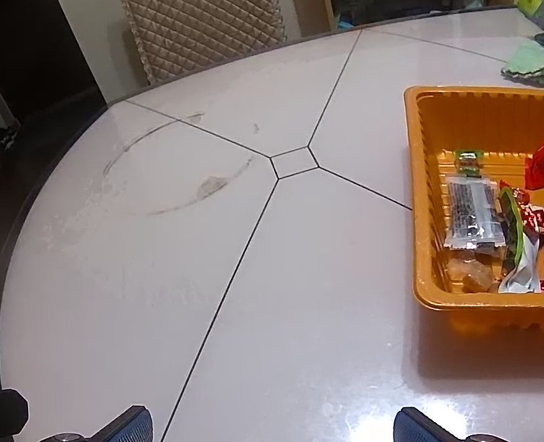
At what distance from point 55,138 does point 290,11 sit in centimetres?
174.3

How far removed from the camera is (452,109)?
44.0 centimetres

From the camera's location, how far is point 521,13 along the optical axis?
767 millimetres

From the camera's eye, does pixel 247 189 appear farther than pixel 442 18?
No

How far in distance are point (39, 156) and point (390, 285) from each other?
262.1 cm

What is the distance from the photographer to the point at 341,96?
0.604m

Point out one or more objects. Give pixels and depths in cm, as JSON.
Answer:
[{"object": "pale round table", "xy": [161, 258], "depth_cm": 44.6}]

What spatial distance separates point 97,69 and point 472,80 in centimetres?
134.9

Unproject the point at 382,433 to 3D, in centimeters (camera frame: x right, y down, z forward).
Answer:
(7.3, 13.6, 27.2)

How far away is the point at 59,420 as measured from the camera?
33.3 cm

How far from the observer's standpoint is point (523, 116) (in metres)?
0.423

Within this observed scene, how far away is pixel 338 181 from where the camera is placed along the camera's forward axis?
471mm

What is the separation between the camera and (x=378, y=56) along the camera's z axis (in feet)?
2.239

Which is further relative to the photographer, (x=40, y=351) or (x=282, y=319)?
(x=40, y=351)

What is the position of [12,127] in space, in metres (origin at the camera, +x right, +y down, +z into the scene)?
(-1.832, -0.736, 2.919)

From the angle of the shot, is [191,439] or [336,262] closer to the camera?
[191,439]

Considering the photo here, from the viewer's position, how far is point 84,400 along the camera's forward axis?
1.124 feet

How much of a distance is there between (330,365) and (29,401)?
10.61 inches
